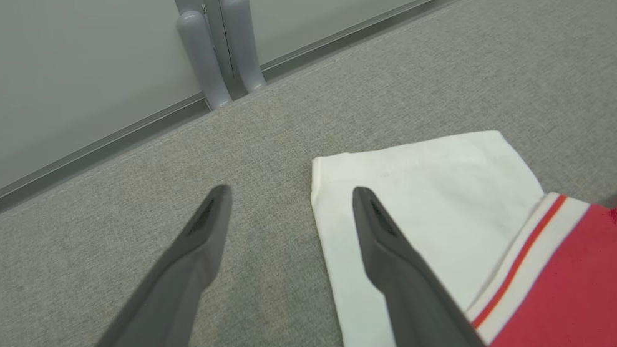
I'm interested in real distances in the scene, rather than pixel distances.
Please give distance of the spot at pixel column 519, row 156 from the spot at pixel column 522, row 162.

roughly 0.5 centimeters

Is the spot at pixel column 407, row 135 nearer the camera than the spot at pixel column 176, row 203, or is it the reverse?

the spot at pixel column 176, row 203

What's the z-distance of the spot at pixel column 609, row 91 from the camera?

roughly 23.2 centimeters

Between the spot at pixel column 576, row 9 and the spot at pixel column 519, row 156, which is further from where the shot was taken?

the spot at pixel column 576, row 9

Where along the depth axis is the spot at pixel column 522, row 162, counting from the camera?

roughly 19.4 centimeters

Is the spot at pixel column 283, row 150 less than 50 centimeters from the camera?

yes

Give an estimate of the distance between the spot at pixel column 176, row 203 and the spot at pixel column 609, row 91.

roughly 31.3 centimeters

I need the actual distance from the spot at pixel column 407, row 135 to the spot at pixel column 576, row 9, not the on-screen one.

roughly 22.6 centimeters

